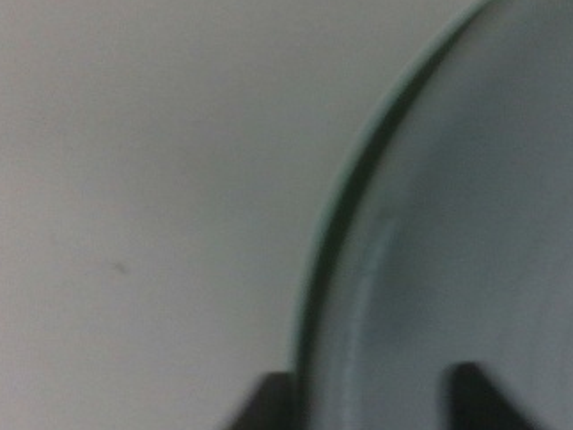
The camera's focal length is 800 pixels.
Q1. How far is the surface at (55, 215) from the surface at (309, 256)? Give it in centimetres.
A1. approximately 4.6 centimetres

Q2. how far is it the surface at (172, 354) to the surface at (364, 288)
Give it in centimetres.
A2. approximately 3.8 centimetres

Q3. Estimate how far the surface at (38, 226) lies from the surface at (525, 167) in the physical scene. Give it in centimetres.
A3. approximately 9.5 centimetres

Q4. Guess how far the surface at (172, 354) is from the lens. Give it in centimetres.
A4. approximately 15.1 centimetres

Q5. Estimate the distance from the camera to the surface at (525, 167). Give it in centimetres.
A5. approximately 16.3 centimetres

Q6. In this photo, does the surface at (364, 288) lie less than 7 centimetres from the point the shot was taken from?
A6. no

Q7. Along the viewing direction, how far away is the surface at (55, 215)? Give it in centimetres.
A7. approximately 14.8 centimetres

